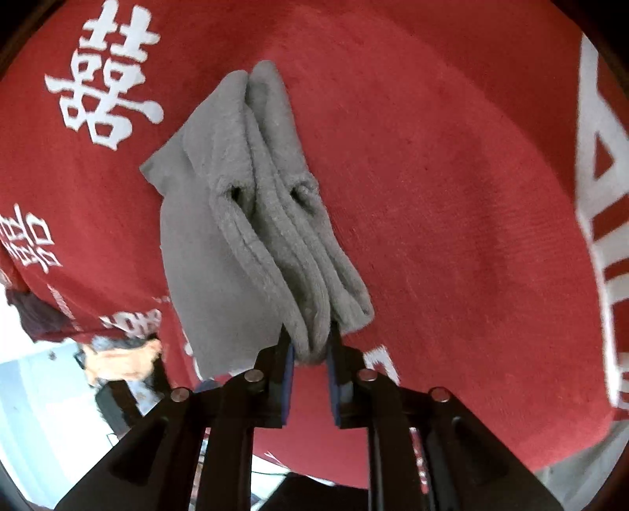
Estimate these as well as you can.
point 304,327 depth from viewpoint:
116 millimetres
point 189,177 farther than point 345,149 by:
67 millimetres
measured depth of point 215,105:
157 millimetres
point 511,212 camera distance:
82 millimetres
